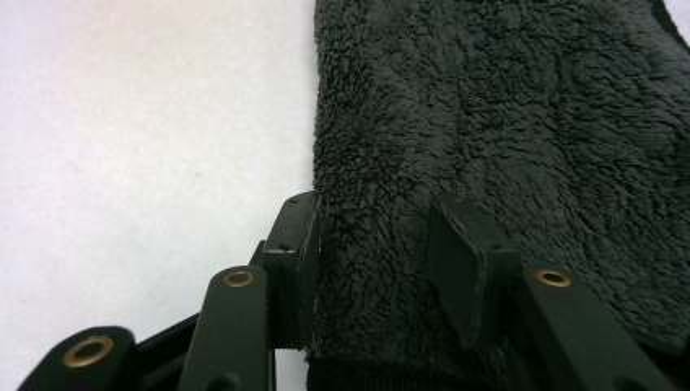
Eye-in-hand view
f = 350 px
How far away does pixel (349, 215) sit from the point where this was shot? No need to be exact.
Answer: 10cm, roughly.
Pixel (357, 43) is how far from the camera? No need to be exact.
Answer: 14cm from the camera.
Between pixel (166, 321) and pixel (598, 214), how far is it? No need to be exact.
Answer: Roughly 14cm in a straight line.
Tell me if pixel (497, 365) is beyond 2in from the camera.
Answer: Yes
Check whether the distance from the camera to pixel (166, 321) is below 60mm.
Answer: No
